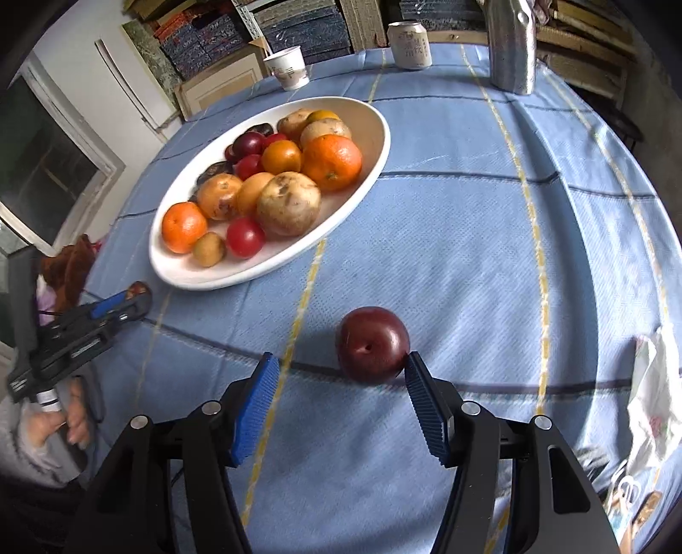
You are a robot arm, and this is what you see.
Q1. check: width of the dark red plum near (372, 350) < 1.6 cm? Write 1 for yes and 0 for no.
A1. 0

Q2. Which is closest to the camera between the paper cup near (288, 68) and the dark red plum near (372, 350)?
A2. It's the dark red plum.

